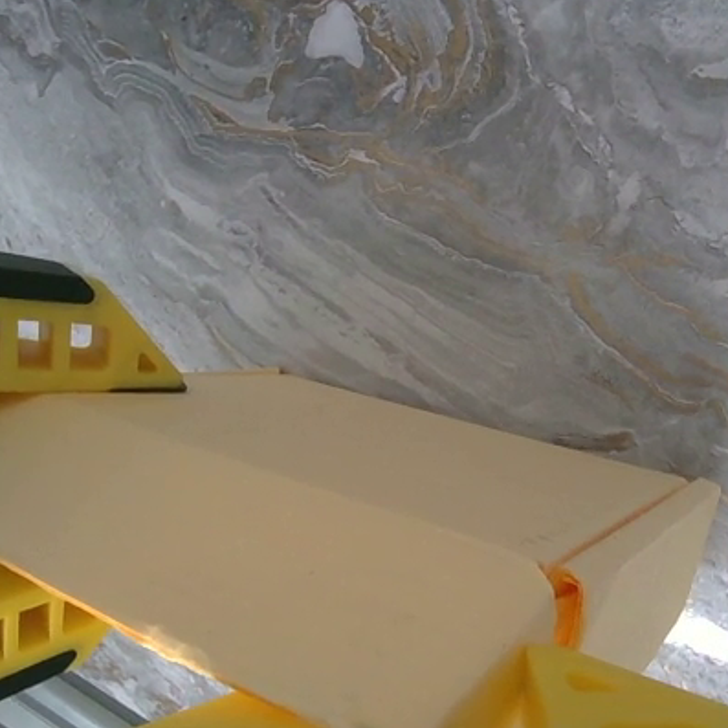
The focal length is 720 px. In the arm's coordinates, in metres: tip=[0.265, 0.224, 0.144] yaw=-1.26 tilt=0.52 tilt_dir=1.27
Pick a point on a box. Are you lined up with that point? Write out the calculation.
Box: pixel (264, 525)
Going straight down, the gripper lands at: (439, 688)
Gap right in the picture ~ -0.036 m
Gap up in the picture ~ 0.015 m
Picture right, in the arm's axes = (cos(yaw), sin(yaw)) = (cos(-1.26), sin(-1.26)) = (0.306, -0.952)
Picture up, in the arm's axes = (-sin(yaw), cos(yaw)) = (0.952, 0.306)
Move = gap right * picture right + gap up * picture up = -0.036 * (0.306, -0.952) + 0.015 * (0.952, 0.306) = (0.003, 0.039) m
New position = tip + move = (0.265, 0.224) + (0.003, 0.039) = (0.268, 0.263) m
Length of the move = sqrt(0.003**2 + 0.039**2) = 0.039 m
Lined up (within 0.02 m)? 0.039 >= 0.02, so no
